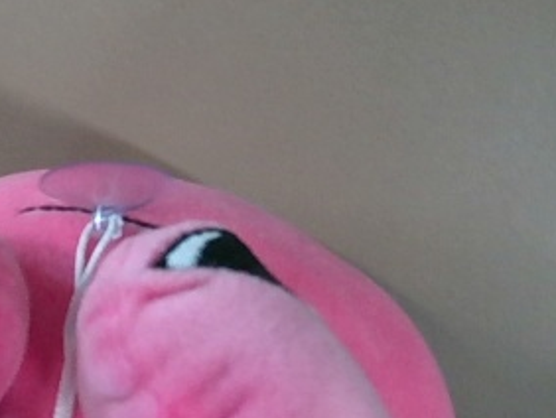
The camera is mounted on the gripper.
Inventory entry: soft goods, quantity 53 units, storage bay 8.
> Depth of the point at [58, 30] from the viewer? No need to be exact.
approx. 25 cm
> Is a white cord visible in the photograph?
Yes, it is.
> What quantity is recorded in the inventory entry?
53 units
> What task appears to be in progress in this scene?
Possibly approaching a pink plush toy
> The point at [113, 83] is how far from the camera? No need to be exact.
approx. 26 cm
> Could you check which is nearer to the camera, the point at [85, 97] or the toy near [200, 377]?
the toy near [200, 377]
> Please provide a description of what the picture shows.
The picture shows a close view of a pink plush toy with black and white markings and a clear suction cup on a white cord, against a plain brownish surface.
